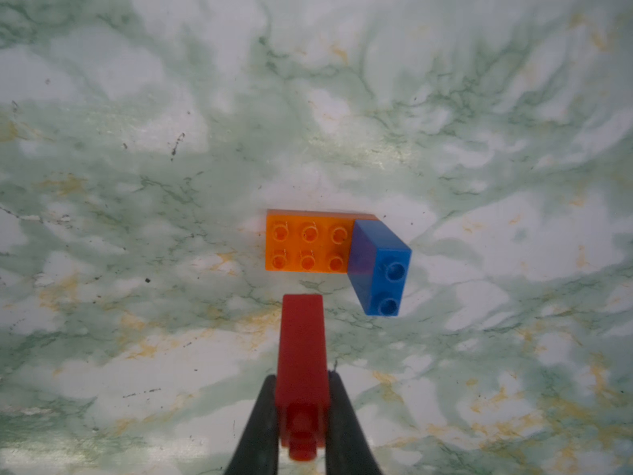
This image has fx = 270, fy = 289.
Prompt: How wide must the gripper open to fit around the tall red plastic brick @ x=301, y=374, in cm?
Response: It measures about 1.5 cm.

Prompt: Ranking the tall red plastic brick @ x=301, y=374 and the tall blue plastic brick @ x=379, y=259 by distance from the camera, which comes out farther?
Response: the tall blue plastic brick

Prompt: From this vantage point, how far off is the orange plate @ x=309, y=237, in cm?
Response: Its depth is about 14.8 cm.

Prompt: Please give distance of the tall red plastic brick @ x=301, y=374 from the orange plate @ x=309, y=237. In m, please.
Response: approx 0.079 m

